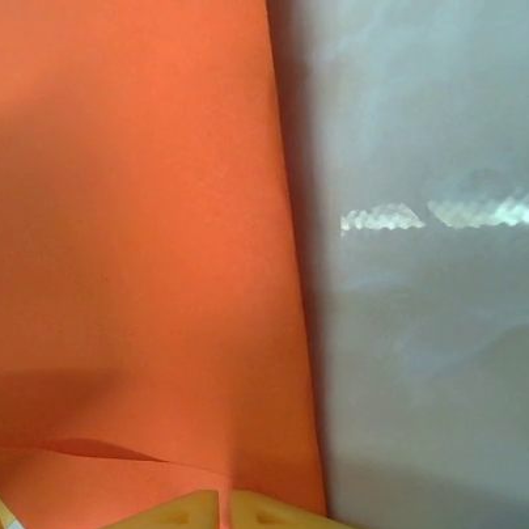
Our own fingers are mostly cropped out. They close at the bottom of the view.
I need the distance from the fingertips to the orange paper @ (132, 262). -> 49 millimeters
